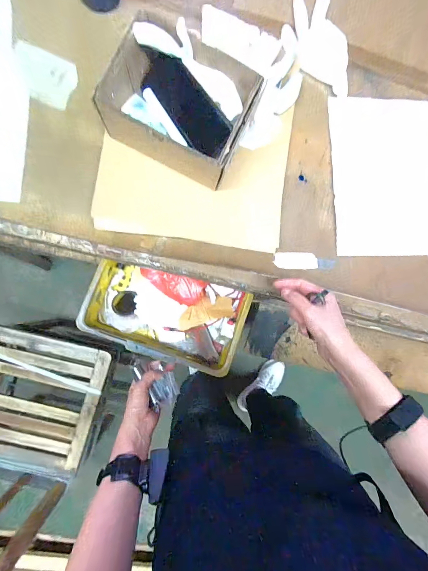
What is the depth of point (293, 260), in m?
0.51
